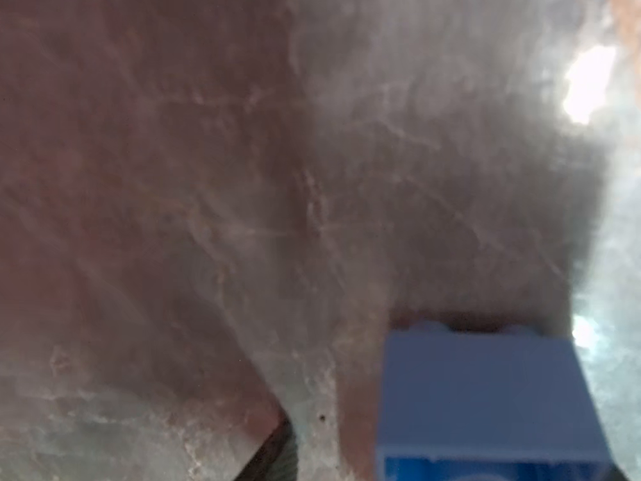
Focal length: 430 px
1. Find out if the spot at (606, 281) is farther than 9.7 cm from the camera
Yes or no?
no
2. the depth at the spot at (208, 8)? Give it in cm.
5.4 cm
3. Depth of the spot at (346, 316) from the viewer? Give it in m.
0.079 m
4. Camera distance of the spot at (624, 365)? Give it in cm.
7.4 cm
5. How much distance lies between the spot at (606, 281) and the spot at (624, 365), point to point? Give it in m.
0.021 m
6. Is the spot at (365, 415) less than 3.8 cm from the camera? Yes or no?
no
